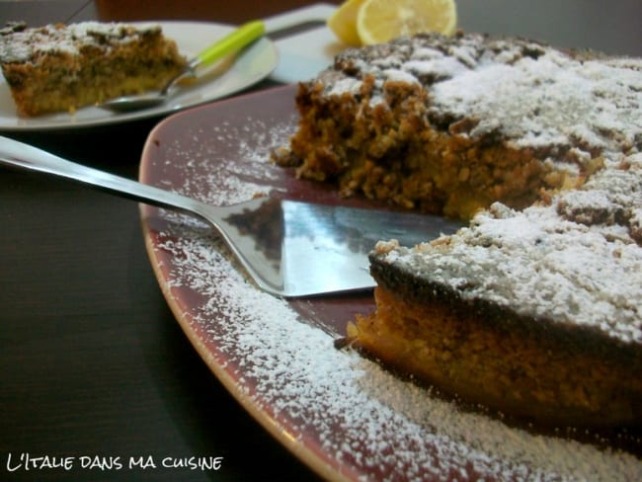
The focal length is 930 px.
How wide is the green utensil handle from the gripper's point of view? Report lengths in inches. Around 0.5 inches across.
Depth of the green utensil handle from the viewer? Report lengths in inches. That's 29.5 inches.
